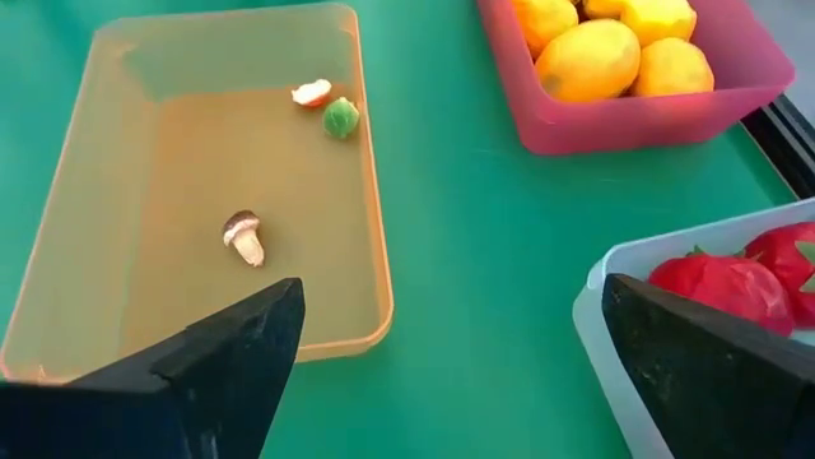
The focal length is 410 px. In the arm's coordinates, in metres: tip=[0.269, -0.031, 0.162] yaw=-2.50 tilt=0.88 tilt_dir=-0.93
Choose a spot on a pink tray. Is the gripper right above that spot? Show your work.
Pink tray: at (629, 123)
Where the gripper would land: (420, 393)
Offset right in the image ≈ 0.151 m
Offset up in the image ≈ 0.178 m
Image right, in the arm's axes = (cos(yaw), sin(yaw)) = (cos(-2.50), sin(-2.50)) = (-0.801, -0.598)
Image up, in the arm's axes = (-sin(yaw), cos(yaw)) = (0.598, -0.801)
Move = offset right × image right + offset up × image up = 0.151 × (-0.801, -0.598) + 0.178 × (0.598, -0.801) = (-0.015, -0.233) m
Goal = tip + move = (0.269, -0.031) + (-0.015, -0.233) = (0.254, -0.264) m
Length of the move = √((-0.015)² + (-0.233)²) = 0.233 m
Lined up (within 0.02 m)? 0.233 ≥ 0.02, so no
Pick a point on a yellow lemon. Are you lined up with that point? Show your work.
Yellow lemon: at (587, 65)
Where the gripper would land: (420, 393)
Offset right in the image ≈ 0.119 m
Offset up in the image ≈ 0.211 m
Image right, in the arm's axes = (cos(yaw), sin(yaw)) = (cos(-2.50), sin(-2.50)) = (-0.801, -0.598)
Image up, in the arm's axes = (-sin(yaw), cos(yaw)) = (0.598, -0.801)
Move = offset right × image right + offset up × image up = 0.119 × (-0.801, -0.598) + 0.211 × (0.598, -0.801) = (0.031, -0.240) m
Goal = tip + move = (0.269, -0.031) + (0.031, -0.240) = (0.300, -0.271) m
Length of the move = √(0.031² + (-0.240)²) = 0.242 m
Lined up (within 0.02 m)? 0.242 ≥ 0.02, so no
